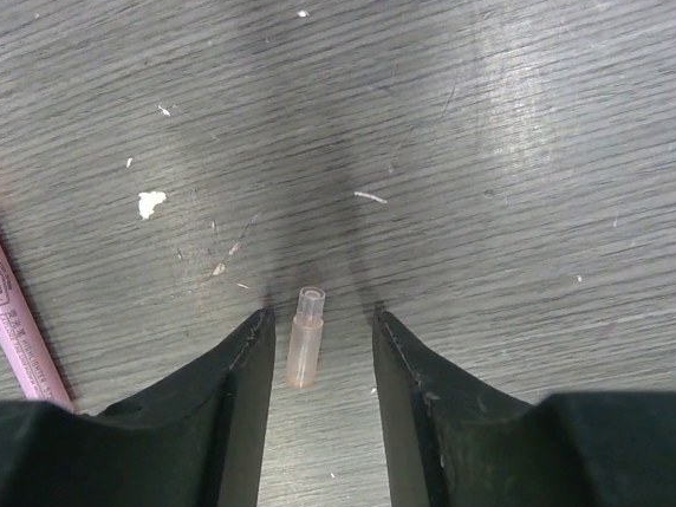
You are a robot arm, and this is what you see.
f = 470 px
the surface at [469, 112] ↔ the surface at [591, 292] distance:
2.8 inches
depth diff the surface at [326, 298] - the surface at [479, 56]:
1.1 inches
depth to the surface at [327, 104]:
4.9 inches
the surface at [314, 222] camera depth:
5.4 inches
3D distance between the surface at [314, 222] and the surface at [326, 298]:
1.0 inches
the surface at [591, 292] distance from lens:
5.8 inches
estimated depth of the surface at [469, 112]:
4.9 inches
